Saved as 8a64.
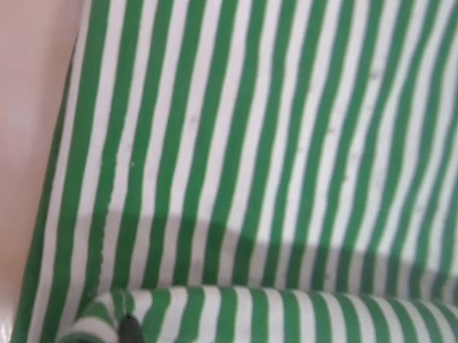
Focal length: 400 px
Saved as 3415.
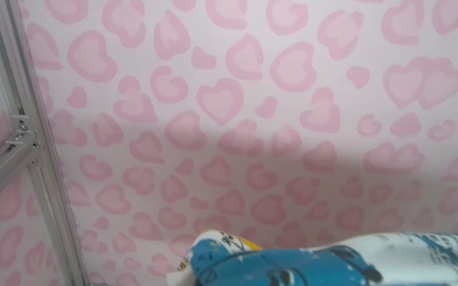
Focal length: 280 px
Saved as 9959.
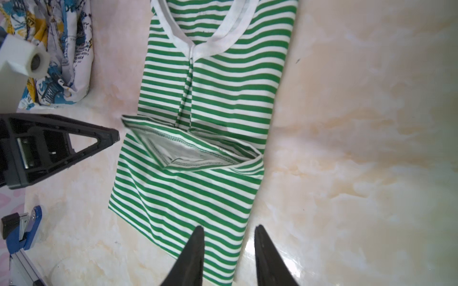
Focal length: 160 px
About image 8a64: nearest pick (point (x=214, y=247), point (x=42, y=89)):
point (x=42, y=89)
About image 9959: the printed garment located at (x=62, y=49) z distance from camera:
0.320 m
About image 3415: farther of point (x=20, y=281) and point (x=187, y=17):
point (x=20, y=281)
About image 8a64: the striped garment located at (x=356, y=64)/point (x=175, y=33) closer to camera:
point (x=175, y=33)
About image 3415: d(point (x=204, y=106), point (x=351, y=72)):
0.227 m
